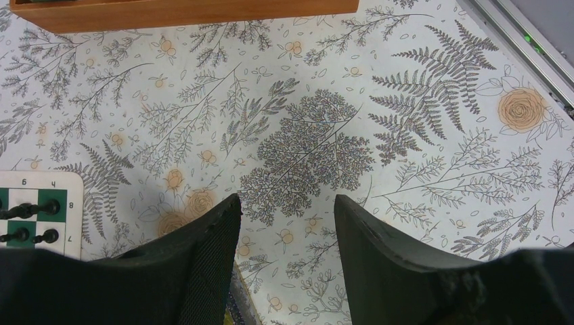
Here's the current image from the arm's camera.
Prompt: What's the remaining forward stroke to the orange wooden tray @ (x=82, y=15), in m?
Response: Roughly 0.227 m

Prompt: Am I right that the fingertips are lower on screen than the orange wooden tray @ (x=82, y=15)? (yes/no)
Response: Yes

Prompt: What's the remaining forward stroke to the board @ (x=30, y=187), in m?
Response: Roughly 0.112 m

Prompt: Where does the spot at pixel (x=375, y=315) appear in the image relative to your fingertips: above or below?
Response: Below

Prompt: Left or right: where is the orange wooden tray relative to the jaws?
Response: Left

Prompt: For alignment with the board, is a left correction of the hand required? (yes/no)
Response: Yes

